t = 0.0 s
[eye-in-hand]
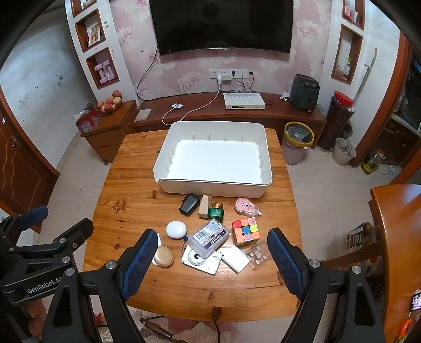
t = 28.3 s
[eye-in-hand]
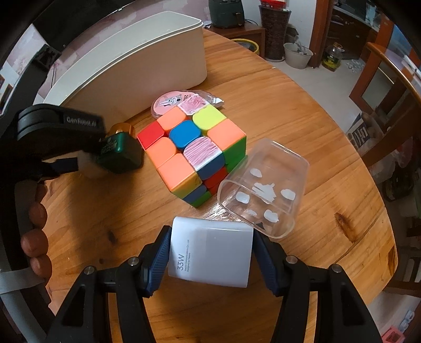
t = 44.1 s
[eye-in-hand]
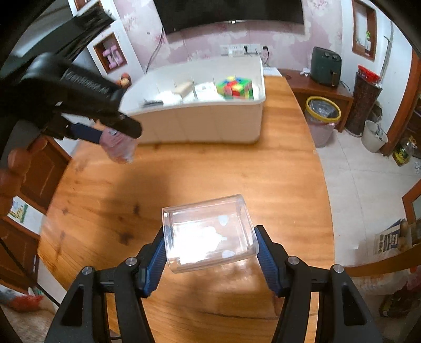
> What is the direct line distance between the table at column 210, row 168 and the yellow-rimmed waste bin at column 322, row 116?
Somewhere around 39.4 inches.
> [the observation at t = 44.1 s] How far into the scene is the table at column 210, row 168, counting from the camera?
9.4 inches from the camera.
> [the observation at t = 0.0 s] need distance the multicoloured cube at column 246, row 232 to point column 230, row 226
It comes to 2.7 inches.
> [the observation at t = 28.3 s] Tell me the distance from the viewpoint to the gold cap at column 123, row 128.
The gold cap at column 123, row 128 sits about 5.7 inches away.
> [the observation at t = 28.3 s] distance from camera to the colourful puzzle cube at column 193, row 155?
Approximately 3.4 inches.
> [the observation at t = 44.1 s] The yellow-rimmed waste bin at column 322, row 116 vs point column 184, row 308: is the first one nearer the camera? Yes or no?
No.
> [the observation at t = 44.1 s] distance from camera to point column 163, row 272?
About 6.8 inches from the camera.
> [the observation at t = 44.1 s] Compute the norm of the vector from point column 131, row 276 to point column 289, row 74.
~56.8 inches
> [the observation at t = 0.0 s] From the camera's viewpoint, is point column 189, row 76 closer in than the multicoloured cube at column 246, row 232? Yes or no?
No.
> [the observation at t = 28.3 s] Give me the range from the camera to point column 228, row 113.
The depth is 6.2 inches.
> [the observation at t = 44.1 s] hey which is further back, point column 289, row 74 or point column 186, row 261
The farther one is point column 289, row 74.
